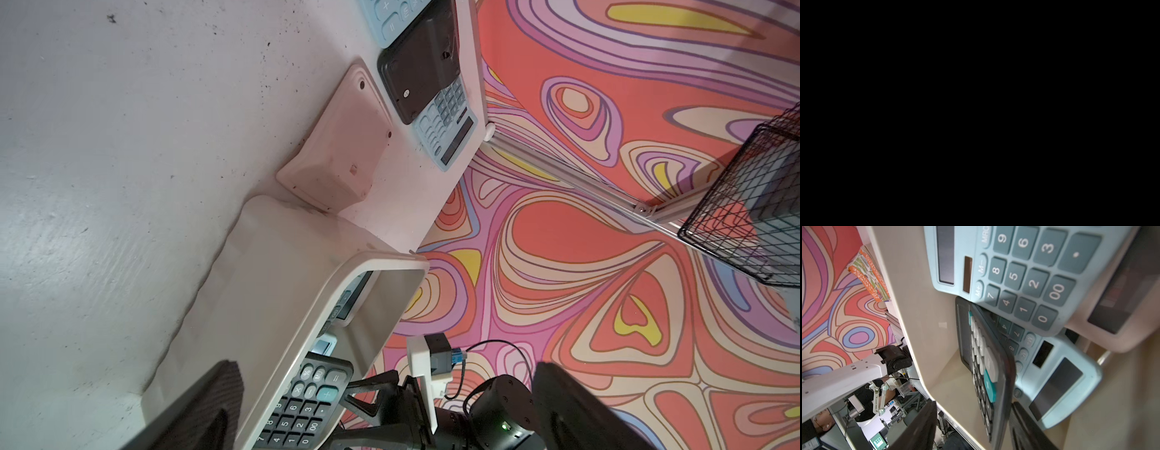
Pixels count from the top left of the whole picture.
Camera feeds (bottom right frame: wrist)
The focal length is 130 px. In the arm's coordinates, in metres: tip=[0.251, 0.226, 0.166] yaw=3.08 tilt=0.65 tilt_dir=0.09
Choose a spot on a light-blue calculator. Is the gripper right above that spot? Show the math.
Light-blue calculator: at (1015, 274)
Where the gripper would land: (1018, 350)
Offset right in the image ≈ -0.011 m
Offset up in the image ≈ 0.079 m
Image right, in the arm's axes = (cos(yaw), sin(yaw)) = (cos(3.08), sin(3.08)) = (-0.998, 0.062)
Image up, in the arm's axes = (-sin(yaw), cos(yaw)) = (-0.062, -0.998)
Move = offset right · image right + offset up · image up = -0.011 · (-0.998, 0.062) + 0.079 · (-0.062, -0.998) = (0.006, -0.080) m
Goal = tip + move = (0.251, 0.226) + (0.006, -0.080) = (0.257, 0.146) m
Distance to move = √(0.006² + (-0.080)²) = 0.080 m
Lined up (within 0.02 m)? 0.080 ≥ 0.02, so no
